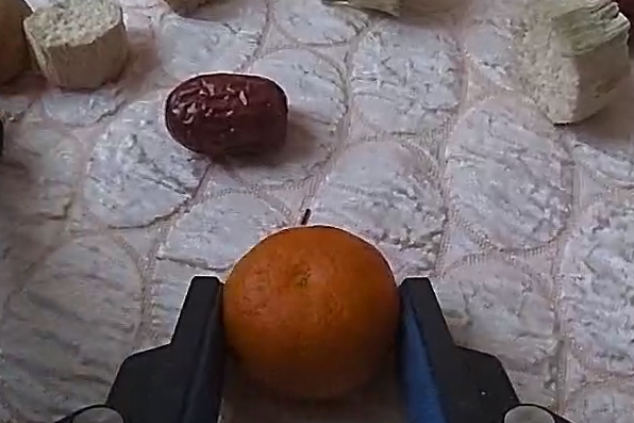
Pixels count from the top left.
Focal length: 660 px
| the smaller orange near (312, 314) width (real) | 0.03 metres |
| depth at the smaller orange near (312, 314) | 0.10 metres |
